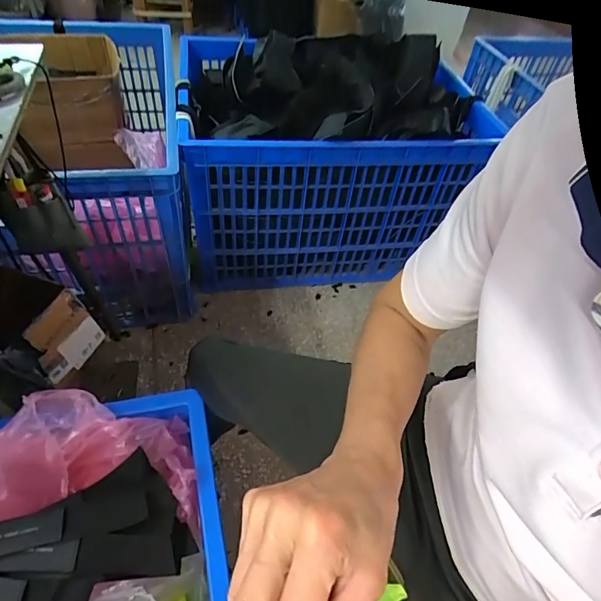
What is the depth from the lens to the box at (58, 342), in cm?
87.8
